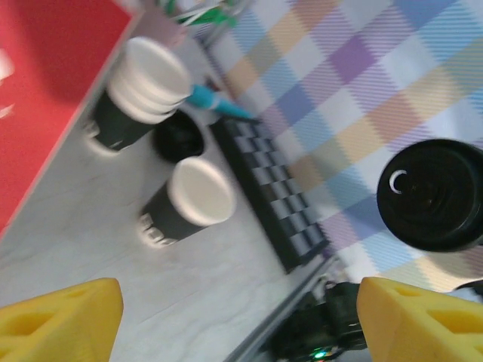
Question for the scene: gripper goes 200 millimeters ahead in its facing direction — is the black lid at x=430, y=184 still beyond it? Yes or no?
No.
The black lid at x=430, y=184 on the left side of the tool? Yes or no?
No.
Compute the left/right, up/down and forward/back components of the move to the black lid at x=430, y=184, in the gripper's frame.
Right by 140 millimeters / down by 23 millimeters / forward by 123 millimeters.
